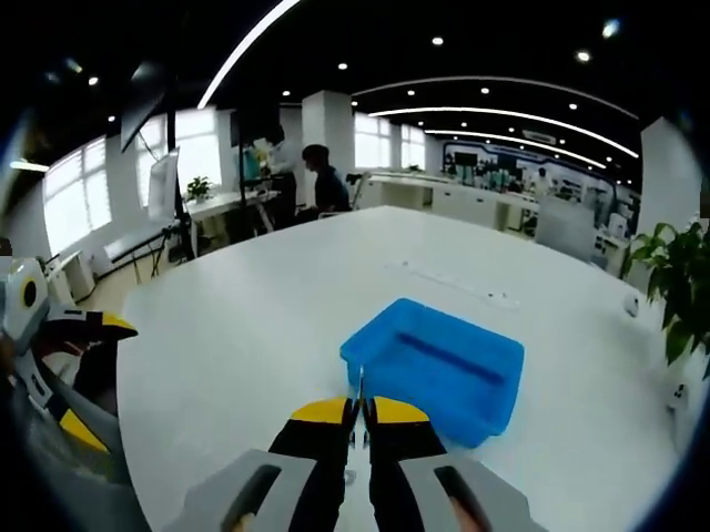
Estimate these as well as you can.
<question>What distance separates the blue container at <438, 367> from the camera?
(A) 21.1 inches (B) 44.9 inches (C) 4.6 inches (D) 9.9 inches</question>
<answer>D</answer>
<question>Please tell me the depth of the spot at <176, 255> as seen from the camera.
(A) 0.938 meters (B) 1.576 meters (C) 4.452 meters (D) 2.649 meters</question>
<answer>B</answer>
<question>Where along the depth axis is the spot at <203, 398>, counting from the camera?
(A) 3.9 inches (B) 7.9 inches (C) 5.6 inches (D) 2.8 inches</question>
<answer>B</answer>
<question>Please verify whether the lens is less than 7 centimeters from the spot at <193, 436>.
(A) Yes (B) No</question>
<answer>B</answer>
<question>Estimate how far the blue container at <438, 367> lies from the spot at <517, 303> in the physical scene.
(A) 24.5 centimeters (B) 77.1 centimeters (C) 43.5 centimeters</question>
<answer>A</answer>
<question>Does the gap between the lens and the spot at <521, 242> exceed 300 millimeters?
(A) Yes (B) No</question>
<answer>A</answer>
